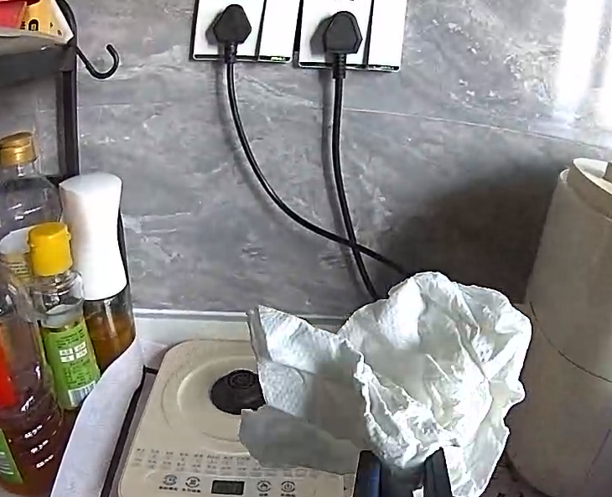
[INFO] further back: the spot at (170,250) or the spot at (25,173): The spot at (170,250).
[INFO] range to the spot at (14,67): 30.8 centimeters.
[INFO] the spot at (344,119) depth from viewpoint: 45.3 centimeters.
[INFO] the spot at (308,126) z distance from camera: 45.6 centimeters.
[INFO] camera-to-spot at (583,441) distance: 32.5 centimeters.
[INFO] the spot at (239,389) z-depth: 43.0 centimeters.
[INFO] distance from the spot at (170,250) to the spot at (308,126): 18.0 centimeters.
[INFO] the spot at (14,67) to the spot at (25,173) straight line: 11.8 centimeters.
